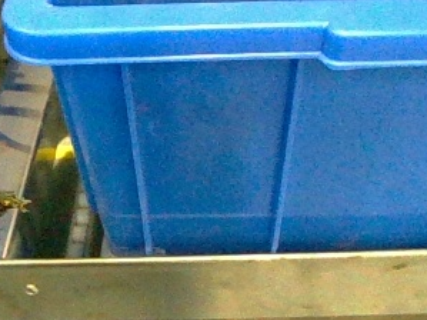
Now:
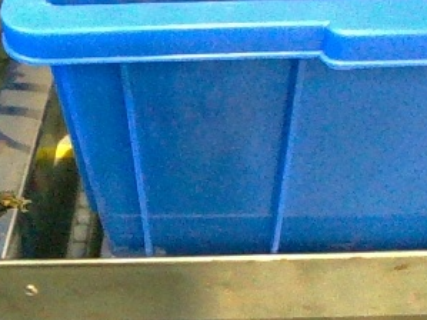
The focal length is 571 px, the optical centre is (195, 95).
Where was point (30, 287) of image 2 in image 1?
[30, 287]
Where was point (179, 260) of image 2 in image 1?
[178, 260]
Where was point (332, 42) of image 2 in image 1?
[331, 43]
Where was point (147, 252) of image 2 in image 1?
[147, 251]
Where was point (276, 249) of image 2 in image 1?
[275, 248]
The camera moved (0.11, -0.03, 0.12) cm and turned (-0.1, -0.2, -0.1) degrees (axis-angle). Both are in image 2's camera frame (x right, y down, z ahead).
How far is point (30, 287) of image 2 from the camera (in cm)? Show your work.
Match in image 1: (30, 287)
Lens distortion: small
Corrected for the turn = (30, 287) rotated by (0.1, 0.2, 0.1) degrees = (32, 285)
Disparity in x = 32 − 30 = 2 px, too small to triangulate
Estimated depth ≈ 29.3 cm
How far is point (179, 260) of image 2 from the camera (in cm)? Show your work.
Match in image 1: (178, 260)
Lens distortion: small
Corrected for the turn = (178, 260) rotated by (0.1, 0.2, 0.1) degrees = (180, 259)
Disparity in x = 180 − 179 = 1 px, too small to triangulate
Estimated depth ≈ 27.1 cm
